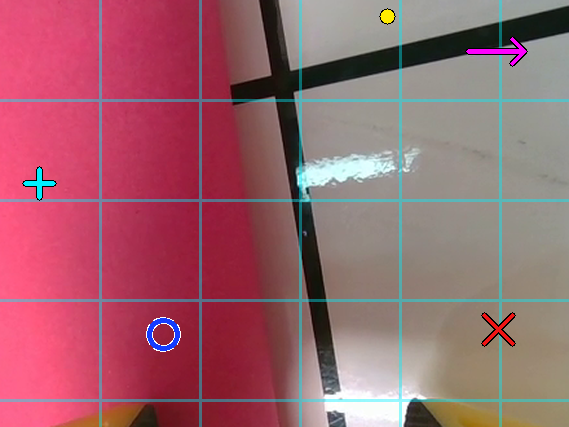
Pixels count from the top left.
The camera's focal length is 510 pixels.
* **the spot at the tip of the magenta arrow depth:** 85 mm.
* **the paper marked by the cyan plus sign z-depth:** 97 mm.
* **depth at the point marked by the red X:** 94 mm.
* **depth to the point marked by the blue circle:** 97 mm.
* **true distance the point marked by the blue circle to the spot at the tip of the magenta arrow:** 81 mm.
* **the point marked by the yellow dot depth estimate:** 92 mm.
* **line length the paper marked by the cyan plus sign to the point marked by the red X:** 91 mm.
